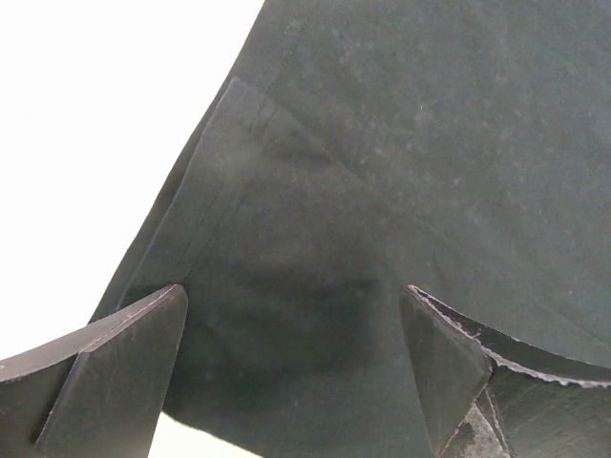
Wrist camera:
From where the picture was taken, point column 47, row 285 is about 5.7in away.
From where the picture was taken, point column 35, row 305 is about 5.7in away.
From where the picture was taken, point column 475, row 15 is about 7.1in away.
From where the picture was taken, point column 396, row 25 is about 6.8in away.
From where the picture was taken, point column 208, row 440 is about 6.2in away.
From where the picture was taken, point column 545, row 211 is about 7.5in away.
